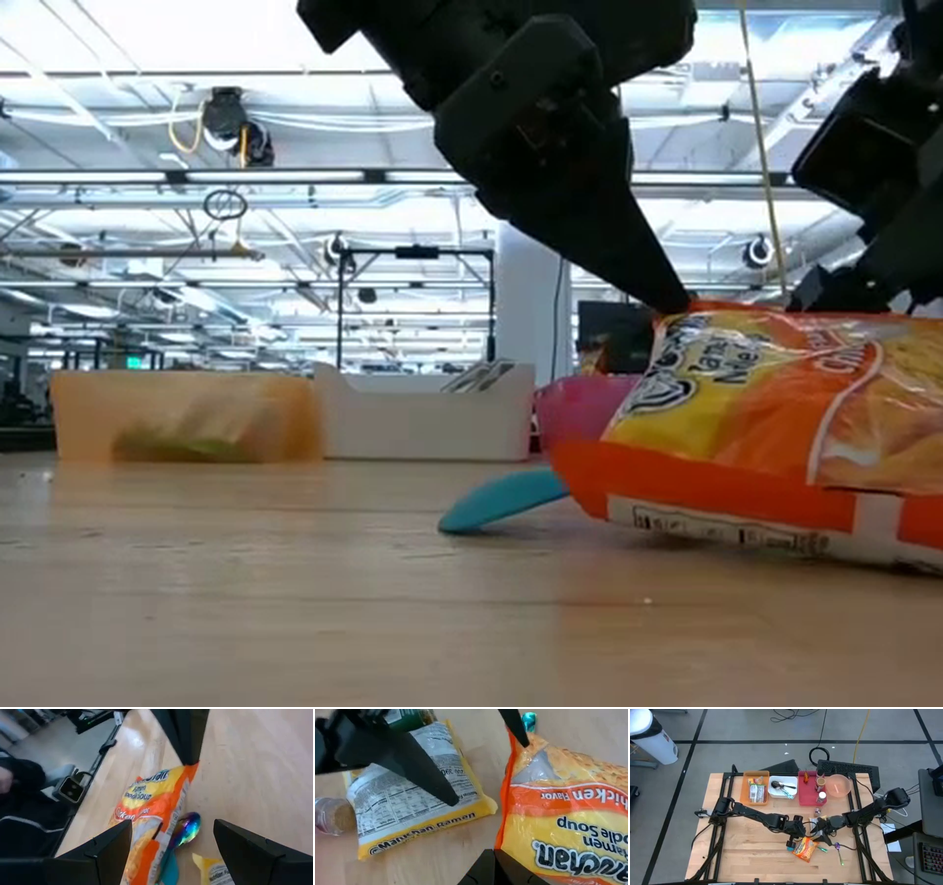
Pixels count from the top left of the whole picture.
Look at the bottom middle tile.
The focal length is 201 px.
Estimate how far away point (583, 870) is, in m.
0.117
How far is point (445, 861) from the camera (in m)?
0.195
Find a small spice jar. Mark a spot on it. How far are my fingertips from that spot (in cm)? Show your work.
Where the fingertips would meet: pixel (490, 855), depth ~ 11.0 cm
Small spice jar: pixel (318, 815), depth ~ 19.6 cm
Ahead = object depth - fingertip depth = 19.6 - 11.0 = 8.6 cm
Right of the fingertips ~ -16.3 cm
Down from the fingertips ~ -2.4 cm
Straight-line distance = sqrt(ahead**2 + right**2 + down**2) = sqrt(8.6**2 + (-16.3)**2 + (-2.4)**2) = 18.6 cm
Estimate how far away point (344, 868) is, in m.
0.214
